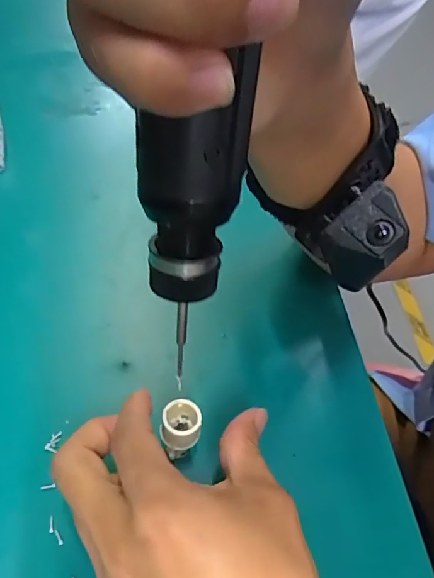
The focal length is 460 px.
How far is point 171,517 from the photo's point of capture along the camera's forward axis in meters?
0.143

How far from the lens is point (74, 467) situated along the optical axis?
17.4cm

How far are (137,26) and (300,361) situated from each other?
22.8 centimetres

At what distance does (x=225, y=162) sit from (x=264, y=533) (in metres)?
0.121

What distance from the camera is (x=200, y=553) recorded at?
137mm

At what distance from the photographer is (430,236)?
313 millimetres

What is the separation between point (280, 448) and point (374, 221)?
143 millimetres

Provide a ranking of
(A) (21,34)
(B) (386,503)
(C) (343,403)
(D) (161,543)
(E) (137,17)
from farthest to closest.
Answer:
(A) (21,34)
(C) (343,403)
(B) (386,503)
(D) (161,543)
(E) (137,17)

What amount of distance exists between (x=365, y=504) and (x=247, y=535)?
12.5 centimetres

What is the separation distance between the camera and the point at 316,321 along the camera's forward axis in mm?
312

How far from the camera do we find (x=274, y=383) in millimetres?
297

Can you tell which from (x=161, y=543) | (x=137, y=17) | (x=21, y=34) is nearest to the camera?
(x=137, y=17)

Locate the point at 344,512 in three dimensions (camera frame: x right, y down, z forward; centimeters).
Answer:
(7.0, 12.5, 24.4)

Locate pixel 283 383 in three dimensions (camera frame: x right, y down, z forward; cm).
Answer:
(4.2, 6.4, 29.6)

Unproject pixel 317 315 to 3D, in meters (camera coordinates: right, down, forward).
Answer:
(0.065, 0.022, 0.313)

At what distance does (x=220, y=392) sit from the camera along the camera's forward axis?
0.296m

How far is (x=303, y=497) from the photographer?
0.828 ft

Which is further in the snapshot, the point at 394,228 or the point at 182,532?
the point at 394,228

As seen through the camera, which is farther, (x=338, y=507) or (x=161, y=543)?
(x=338, y=507)

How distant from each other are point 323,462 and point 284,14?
22.4cm

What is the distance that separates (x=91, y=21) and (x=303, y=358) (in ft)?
0.760

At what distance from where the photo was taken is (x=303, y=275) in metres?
0.322

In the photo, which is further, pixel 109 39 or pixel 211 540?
pixel 211 540
